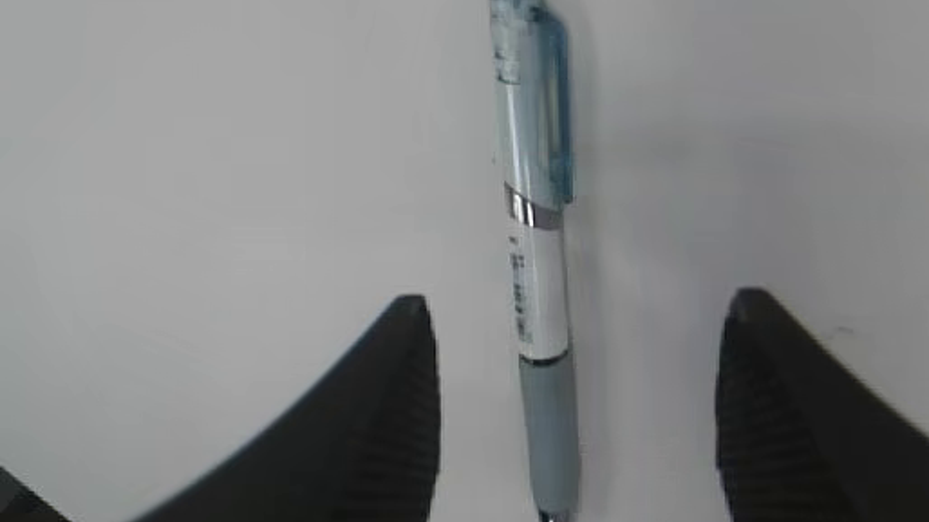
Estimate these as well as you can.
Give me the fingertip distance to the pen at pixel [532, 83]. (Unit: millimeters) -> Close to 76 millimeters.
